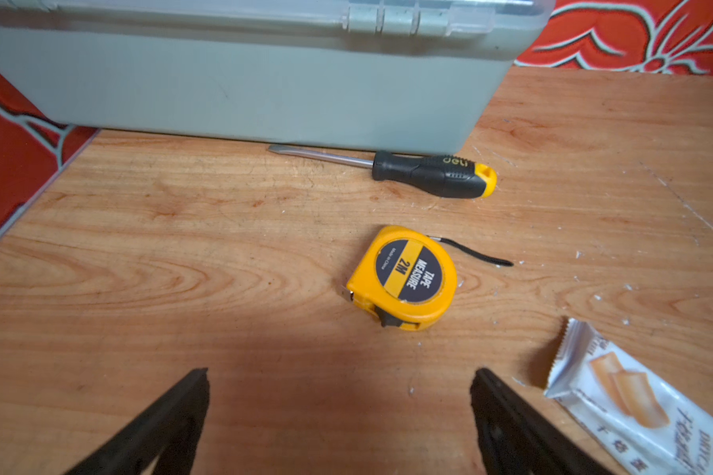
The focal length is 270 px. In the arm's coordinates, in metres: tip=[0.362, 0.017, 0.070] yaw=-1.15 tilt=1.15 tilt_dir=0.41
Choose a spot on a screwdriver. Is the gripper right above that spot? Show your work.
Screwdriver: at (445, 175)
Where the gripper would land: (333, 405)
Offset right in the picture ≈ 0.086 m
Offset up in the picture ≈ 0.141 m
Picture right, in the arm's axes = (cos(yaw), sin(yaw)) = (cos(-1.15), sin(-1.15)) = (0.408, -0.913)
Picture up, in the arm's axes = (-sin(yaw), cos(yaw)) = (0.913, 0.408)
Move = offset right × picture right + offset up × picture up = 0.086 × (0.408, -0.913) + 0.141 × (0.913, 0.408) = (0.164, -0.021) m
Target = tip + move = (0.362, 0.017) + (0.164, -0.021) = (0.526, -0.004) m
Length of the move = √(0.164² + (-0.021)²) = 0.165 m
Lined up (within 0.02 m)? 0.165 ≥ 0.02, so no
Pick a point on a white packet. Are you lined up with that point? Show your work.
White packet: at (608, 413)
Where the gripper would land: (333, 405)
Offset right in the picture ≈ 0.136 m
Offset up in the picture ≈ -0.005 m
Picture right, in the arm's axes = (cos(yaw), sin(yaw)) = (cos(-1.15), sin(-1.15)) = (0.408, -0.913)
Picture up, in the arm's axes = (-sin(yaw), cos(yaw)) = (0.913, 0.408)
Move = offset right × picture right + offset up × picture up = 0.136 × (0.408, -0.913) + (-0.005) × (0.913, 0.408) = (0.051, -0.126) m
Target = tip + move = (0.362, 0.017) + (0.051, -0.126) = (0.413, -0.109) m
Length of the move = √(0.051² + (-0.126)²) = 0.136 m
Lined up (within 0.02 m)? 0.136 ≥ 0.02, so no
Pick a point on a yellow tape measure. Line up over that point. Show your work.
Yellow tape measure: at (402, 282)
Where the gripper would land: (333, 405)
Offset right in the picture ≈ 0.041 m
Offset up in the picture ≈ 0.056 m
Picture right, in the arm's axes = (cos(yaw), sin(yaw)) = (cos(-1.15), sin(-1.15)) = (0.408, -0.913)
Picture up, in the arm's axes = (-sin(yaw), cos(yaw)) = (0.913, 0.408)
Move = offset right × picture right + offset up × picture up = 0.041 × (0.408, -0.913) + 0.056 × (0.913, 0.408) = (0.068, -0.015) m
Target = tip + move = (0.362, 0.017) + (0.068, -0.015) = (0.430, 0.002) m
Length of the move = √(0.068² + (-0.015)²) = 0.070 m
Lined up before the move (within 0.02 m)? 0.070 ≥ 0.02, so no
